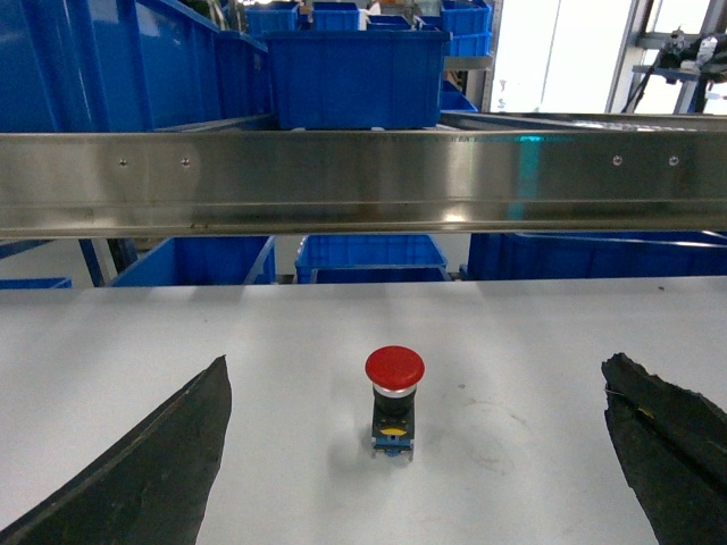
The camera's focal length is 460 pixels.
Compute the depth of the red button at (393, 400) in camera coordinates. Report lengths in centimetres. 29.2 cm.
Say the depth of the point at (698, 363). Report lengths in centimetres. It's about 41.4 cm away.
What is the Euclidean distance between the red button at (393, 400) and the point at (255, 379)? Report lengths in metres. 0.149 m or so.
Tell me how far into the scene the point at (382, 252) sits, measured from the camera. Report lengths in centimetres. Approximately 152.3 cm.
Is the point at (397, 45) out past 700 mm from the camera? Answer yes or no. yes
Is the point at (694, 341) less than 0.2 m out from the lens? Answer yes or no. no
